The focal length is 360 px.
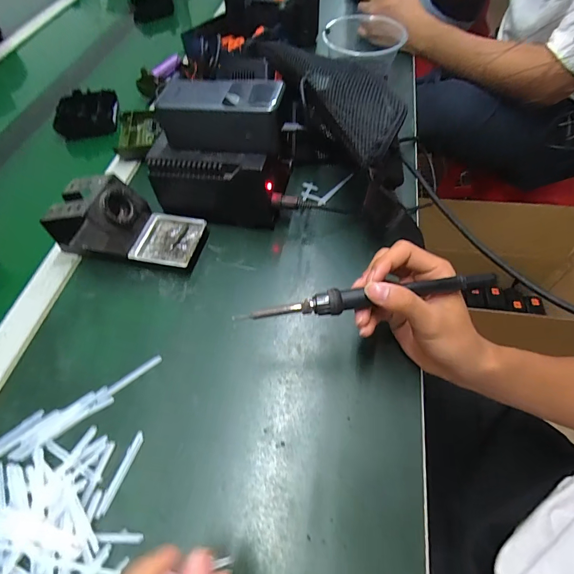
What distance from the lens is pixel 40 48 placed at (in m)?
1.072

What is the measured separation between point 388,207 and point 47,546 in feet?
1.324

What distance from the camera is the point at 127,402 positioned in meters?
0.330

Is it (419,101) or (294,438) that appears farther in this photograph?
(419,101)

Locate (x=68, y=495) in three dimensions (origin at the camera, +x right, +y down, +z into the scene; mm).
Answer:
(-170, 163, 278)

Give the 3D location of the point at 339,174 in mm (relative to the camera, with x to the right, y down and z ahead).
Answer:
(77, -165, 523)

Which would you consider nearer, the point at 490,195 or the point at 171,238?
the point at 171,238

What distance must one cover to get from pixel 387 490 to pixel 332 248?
247 millimetres

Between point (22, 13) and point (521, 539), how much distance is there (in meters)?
1.678

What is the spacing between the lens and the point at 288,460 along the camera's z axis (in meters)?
0.298

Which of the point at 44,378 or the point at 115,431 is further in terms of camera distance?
the point at 44,378

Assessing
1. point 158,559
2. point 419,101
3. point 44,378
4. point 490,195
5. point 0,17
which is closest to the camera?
point 158,559

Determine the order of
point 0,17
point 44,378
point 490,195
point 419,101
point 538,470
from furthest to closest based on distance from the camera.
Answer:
point 0,17 → point 490,195 → point 419,101 → point 538,470 → point 44,378

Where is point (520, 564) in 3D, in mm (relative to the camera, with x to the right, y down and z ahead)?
(208, 247, 319)

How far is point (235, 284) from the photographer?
40.0 cm

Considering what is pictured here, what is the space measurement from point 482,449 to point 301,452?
24.5cm

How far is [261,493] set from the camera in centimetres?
28.6

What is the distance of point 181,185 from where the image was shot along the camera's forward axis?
41.3 centimetres

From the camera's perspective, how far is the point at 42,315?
392 mm

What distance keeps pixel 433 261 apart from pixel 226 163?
0.232m

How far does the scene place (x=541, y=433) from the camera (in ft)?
1.361

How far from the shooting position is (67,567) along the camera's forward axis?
256 mm

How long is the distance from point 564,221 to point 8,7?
5.584 feet
